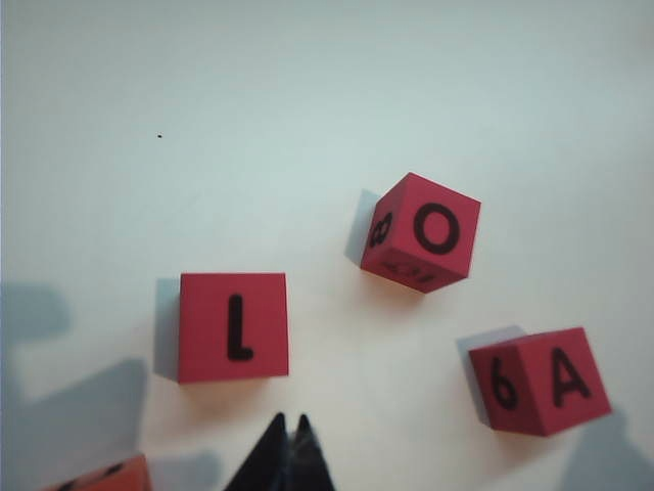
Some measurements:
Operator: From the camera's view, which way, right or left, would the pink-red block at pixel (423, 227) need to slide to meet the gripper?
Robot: left
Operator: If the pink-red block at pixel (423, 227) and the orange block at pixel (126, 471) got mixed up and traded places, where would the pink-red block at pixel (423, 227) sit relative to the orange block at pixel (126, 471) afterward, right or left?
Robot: left
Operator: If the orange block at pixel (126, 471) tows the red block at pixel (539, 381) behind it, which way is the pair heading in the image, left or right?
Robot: left
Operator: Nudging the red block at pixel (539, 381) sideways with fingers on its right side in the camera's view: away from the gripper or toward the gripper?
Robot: toward the gripper
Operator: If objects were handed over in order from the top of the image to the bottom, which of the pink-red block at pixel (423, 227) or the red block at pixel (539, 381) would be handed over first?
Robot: the pink-red block
